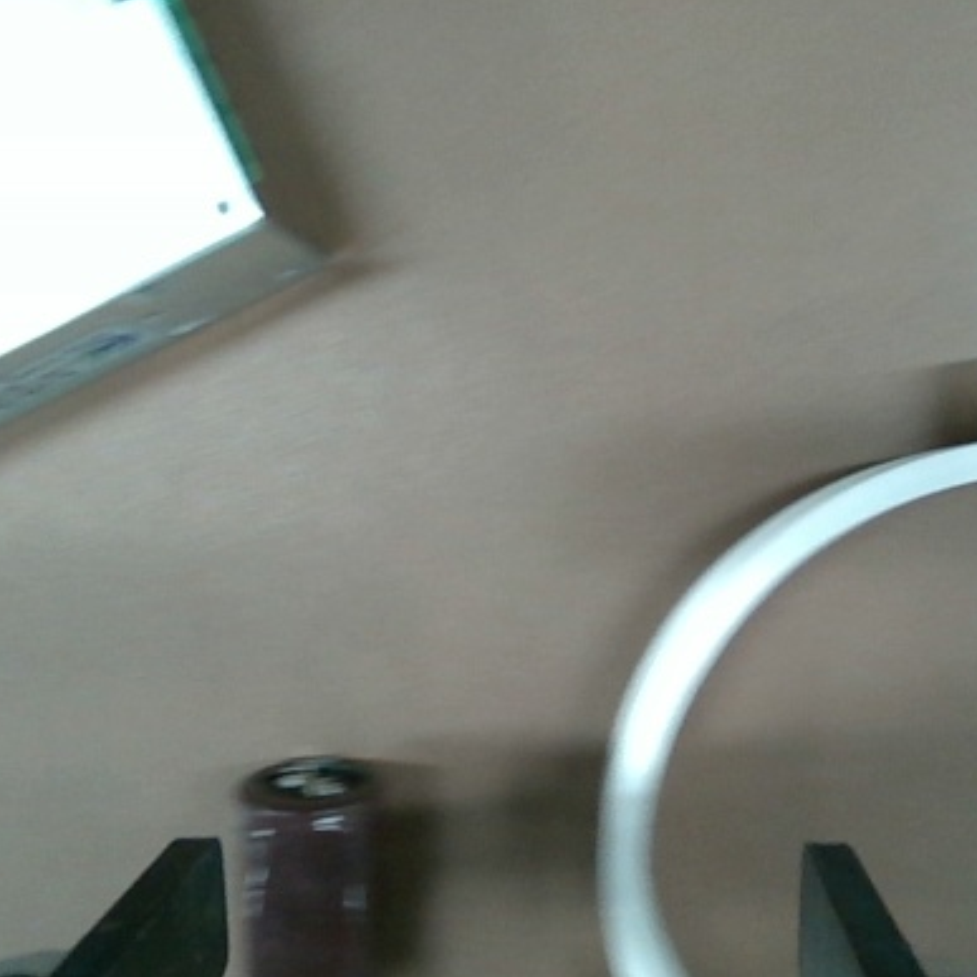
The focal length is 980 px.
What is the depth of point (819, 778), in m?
0.212
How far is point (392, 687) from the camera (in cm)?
21.6
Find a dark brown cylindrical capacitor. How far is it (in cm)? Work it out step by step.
Position in the image: (309, 806)
Opposite edges: (248, 927), (367, 927)
Apparent size = 367 - 248 = 119 px
Actual size: about 2.3 cm
Distance from the camera = focal length * actual size / apparent size = 980 * 2.3 / 119 = 18.9 cm
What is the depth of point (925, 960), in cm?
21.4
